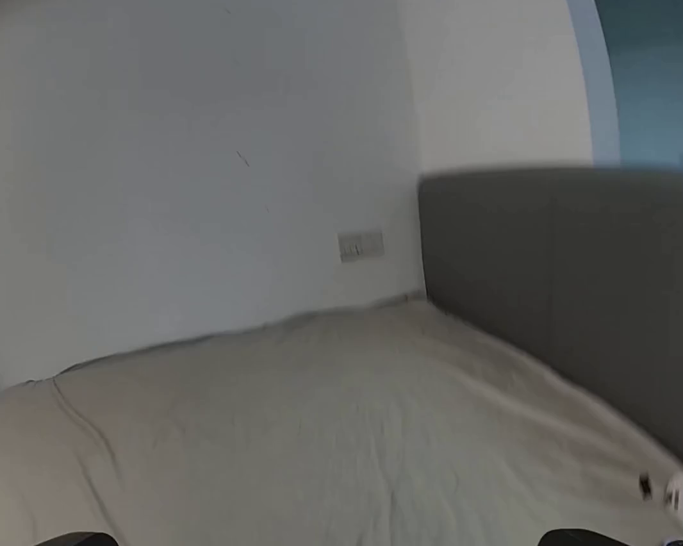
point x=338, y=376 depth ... 91.6 cm
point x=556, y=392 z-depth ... 70.0 cm
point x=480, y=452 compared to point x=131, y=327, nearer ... point x=480, y=452
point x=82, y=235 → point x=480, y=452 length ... 146.6 cm
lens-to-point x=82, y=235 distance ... 117.3 cm
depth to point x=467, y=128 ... 109.0 cm
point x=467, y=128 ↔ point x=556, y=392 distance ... 82.9 cm
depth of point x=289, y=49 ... 124.4 cm
